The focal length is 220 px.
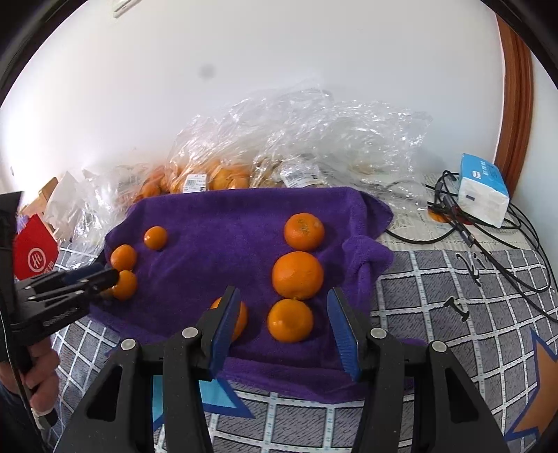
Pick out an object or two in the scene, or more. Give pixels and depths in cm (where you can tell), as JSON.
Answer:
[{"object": "grey checked cloth", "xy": [436, 314], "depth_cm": 14.6}, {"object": "bigger orange", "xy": [297, 275], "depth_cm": 16.3}, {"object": "red bag", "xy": [35, 258]}, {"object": "purple towel", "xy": [223, 230], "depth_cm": 26.5}]

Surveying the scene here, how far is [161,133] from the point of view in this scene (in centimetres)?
38.4

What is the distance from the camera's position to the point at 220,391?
13.2 cm

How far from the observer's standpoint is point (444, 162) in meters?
0.328

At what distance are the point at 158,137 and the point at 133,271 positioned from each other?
328mm

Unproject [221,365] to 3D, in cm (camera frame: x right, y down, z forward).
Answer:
(-2.4, 5.1, 7.2)

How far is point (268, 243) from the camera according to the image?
0.779ft

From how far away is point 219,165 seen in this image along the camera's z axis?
33.5 cm

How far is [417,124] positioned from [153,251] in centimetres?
41.9

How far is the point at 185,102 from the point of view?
335 mm

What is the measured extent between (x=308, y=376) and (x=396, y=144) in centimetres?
30.7

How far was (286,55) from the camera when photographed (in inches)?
10.41

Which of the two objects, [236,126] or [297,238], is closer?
[297,238]

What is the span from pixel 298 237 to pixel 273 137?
20.0 cm

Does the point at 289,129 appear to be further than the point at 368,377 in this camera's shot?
Yes

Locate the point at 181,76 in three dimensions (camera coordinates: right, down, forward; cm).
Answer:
(-19.9, -31.4, 29.6)

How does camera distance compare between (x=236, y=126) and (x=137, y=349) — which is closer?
(x=137, y=349)

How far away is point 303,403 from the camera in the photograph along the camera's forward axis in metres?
0.120
